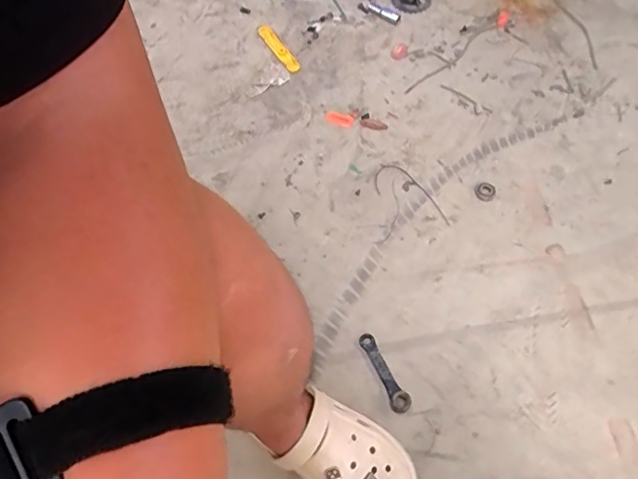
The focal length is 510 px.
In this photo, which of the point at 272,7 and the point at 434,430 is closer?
the point at 434,430

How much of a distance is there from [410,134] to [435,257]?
25.4cm

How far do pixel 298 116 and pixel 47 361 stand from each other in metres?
0.881

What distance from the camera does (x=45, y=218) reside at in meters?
0.181

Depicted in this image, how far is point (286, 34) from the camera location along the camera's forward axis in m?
1.091

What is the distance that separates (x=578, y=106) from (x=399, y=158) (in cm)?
37.0

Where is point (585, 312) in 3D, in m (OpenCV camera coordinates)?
(0.420, 0.115, 0.808)

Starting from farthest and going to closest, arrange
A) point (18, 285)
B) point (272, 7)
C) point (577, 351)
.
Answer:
point (272, 7) > point (577, 351) > point (18, 285)

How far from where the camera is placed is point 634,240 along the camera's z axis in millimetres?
862

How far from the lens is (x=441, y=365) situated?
2.500 feet

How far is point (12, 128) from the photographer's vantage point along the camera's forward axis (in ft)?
0.645

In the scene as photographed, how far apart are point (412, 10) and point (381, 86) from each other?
21.2 centimetres

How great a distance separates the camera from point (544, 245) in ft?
2.805

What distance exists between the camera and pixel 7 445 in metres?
0.168

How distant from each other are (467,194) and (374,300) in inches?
10.35

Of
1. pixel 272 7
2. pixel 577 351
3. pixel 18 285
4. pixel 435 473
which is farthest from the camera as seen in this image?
pixel 272 7

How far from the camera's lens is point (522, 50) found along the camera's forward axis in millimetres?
1046

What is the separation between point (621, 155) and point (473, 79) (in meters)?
0.305

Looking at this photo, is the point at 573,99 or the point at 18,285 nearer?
the point at 18,285

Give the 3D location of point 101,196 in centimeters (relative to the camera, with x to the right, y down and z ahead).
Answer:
(-7.9, -1.5, 18.5)

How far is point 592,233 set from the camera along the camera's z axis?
0.865 meters

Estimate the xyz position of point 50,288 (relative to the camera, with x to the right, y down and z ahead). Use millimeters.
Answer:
(-92, 17, 176)
